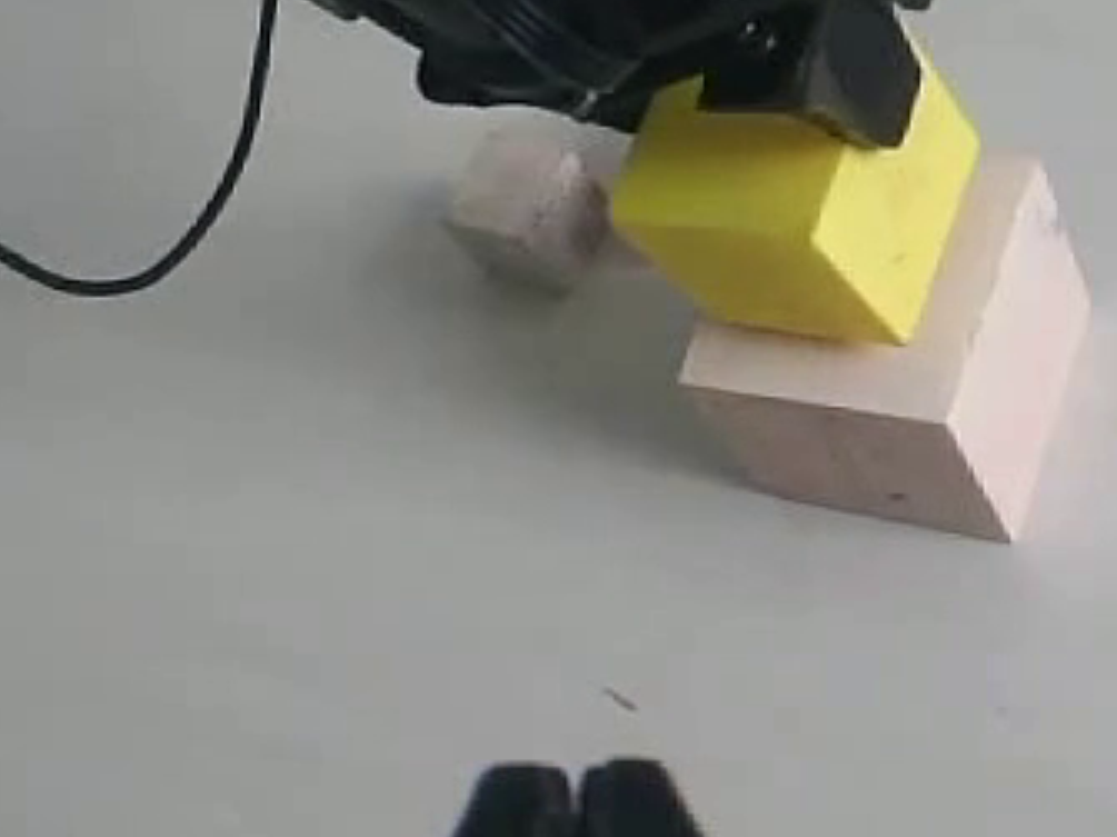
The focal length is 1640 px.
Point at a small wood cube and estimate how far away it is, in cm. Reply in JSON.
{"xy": [928, 435], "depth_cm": 42.7}
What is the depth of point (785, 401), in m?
0.441
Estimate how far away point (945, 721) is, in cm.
46.2
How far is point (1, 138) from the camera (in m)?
0.789
